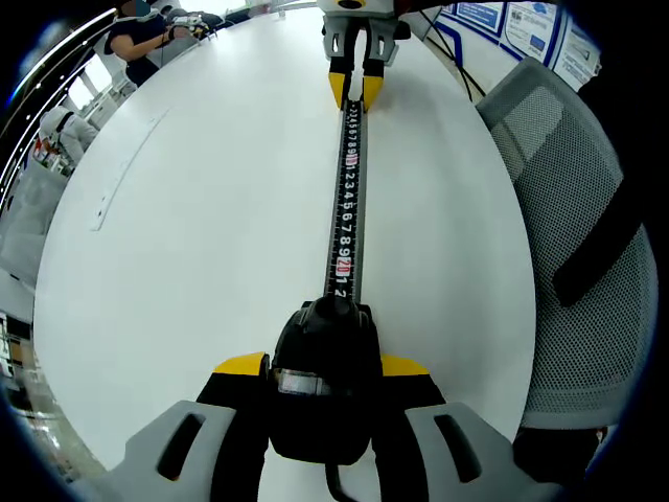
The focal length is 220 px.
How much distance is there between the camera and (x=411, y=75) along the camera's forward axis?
271mm

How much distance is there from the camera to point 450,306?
0.496 ft

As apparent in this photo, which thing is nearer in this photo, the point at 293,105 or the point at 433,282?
the point at 433,282

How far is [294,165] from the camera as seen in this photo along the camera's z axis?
20.6cm

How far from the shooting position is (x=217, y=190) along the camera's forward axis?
8.04 inches

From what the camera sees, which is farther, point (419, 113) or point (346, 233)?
point (419, 113)

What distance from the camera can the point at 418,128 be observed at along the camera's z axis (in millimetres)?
217

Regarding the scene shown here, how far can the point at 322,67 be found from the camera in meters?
0.290

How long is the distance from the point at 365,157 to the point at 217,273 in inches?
6.85

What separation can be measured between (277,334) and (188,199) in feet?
0.579

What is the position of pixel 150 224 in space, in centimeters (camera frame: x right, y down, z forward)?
(-21.5, -3.8, 20.1)

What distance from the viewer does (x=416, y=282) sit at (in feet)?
0.524

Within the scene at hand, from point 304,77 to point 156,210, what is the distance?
0.994 feet

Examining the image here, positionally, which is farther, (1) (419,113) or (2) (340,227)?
(1) (419,113)

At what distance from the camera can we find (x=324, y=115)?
0.761ft

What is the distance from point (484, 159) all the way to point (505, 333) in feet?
0.643

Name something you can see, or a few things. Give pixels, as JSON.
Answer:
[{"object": "grey mesh chair", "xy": [569, 209]}]

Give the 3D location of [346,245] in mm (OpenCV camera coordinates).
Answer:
(14, -8, 167)
